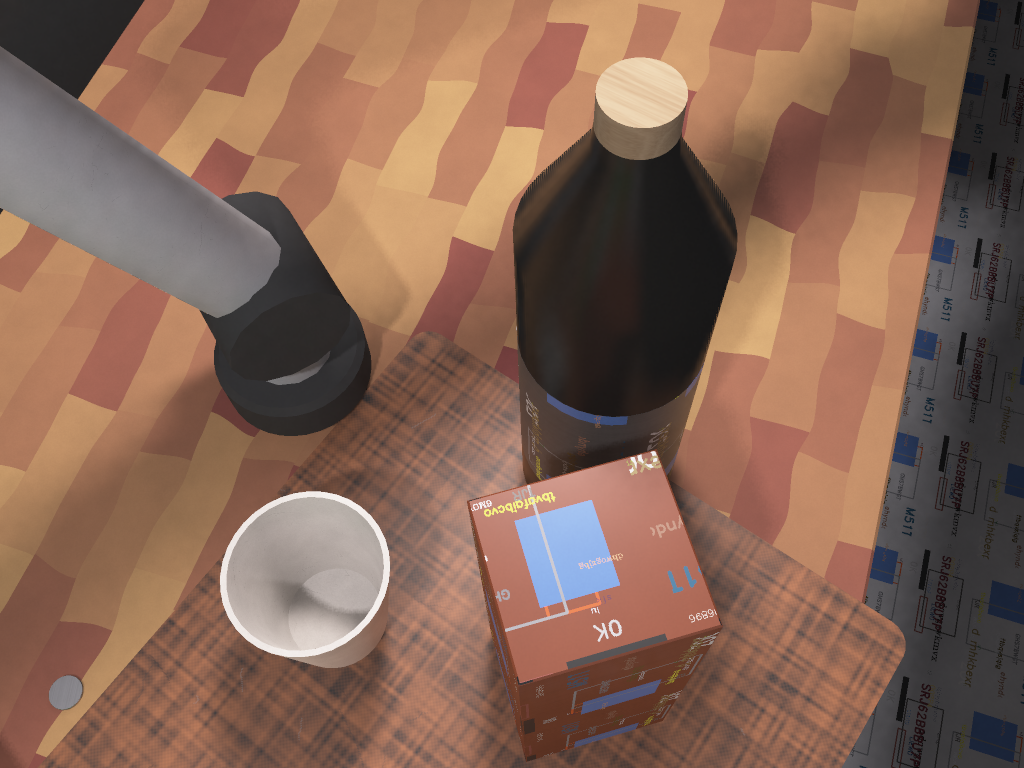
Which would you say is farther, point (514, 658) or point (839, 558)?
point (839, 558)

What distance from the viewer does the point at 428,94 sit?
0.747 meters

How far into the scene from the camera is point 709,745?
543mm

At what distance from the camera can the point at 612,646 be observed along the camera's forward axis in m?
0.363

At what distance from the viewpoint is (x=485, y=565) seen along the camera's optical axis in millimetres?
377

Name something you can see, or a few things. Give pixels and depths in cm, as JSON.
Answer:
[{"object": "box", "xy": [592, 601], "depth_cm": 37.0}, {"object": "cup", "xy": [309, 579], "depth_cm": 58.4}]

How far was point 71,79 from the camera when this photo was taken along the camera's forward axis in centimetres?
86.2

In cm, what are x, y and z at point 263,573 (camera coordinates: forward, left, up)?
(54.2, 12.9, -9.9)

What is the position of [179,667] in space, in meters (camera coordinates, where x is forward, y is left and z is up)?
(0.568, 0.181, -0.154)

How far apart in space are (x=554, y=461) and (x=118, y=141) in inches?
9.86

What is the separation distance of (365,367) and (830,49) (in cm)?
41.6

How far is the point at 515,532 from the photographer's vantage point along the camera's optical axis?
38.2 cm

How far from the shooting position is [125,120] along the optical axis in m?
0.744

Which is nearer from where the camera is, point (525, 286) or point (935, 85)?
point (525, 286)

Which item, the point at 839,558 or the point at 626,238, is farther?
the point at 839,558

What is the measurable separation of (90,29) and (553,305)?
0.654 metres

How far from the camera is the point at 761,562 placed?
586 millimetres

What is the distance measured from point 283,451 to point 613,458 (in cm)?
22.3
